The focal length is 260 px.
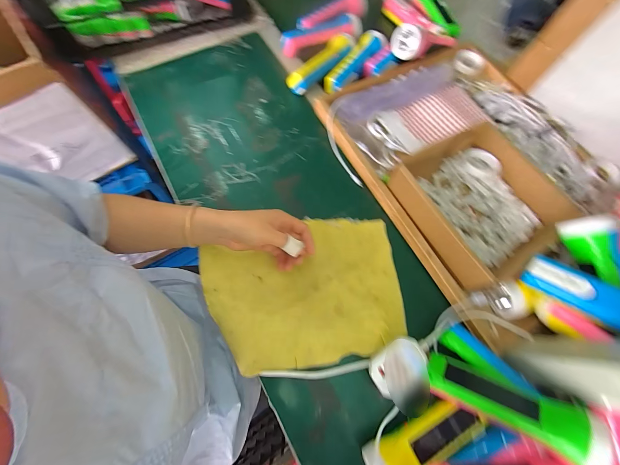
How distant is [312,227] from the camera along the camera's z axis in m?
0.42

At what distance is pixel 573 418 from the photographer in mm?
270

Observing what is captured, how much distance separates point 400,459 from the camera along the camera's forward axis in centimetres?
29.7

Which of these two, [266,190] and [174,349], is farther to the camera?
[266,190]

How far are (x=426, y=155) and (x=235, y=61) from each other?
423 millimetres

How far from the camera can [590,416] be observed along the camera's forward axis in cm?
26.8

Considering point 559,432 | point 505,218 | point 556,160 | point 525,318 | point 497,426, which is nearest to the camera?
point 559,432

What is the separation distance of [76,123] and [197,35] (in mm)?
296

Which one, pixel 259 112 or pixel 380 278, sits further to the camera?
pixel 259 112

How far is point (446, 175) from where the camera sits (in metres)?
0.46

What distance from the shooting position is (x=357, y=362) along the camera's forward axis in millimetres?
361

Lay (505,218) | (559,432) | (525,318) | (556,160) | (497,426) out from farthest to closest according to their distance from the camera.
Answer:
(556,160) > (505,218) > (525,318) > (497,426) > (559,432)

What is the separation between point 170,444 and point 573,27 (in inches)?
31.33

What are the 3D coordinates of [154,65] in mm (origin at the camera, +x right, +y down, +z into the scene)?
(-312, -335, 529)

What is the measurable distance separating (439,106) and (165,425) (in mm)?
615

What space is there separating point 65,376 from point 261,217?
0.23m

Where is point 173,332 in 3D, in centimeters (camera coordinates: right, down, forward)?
(-15.2, 11.2, 29.4)

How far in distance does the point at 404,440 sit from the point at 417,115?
0.51 m

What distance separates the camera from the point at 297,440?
0.34m

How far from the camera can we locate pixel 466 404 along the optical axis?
31.3cm

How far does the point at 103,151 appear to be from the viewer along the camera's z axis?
1.898 feet

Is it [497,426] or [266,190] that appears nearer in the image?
[497,426]

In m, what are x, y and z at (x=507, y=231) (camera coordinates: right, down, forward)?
(0.318, -0.002, 0.424)
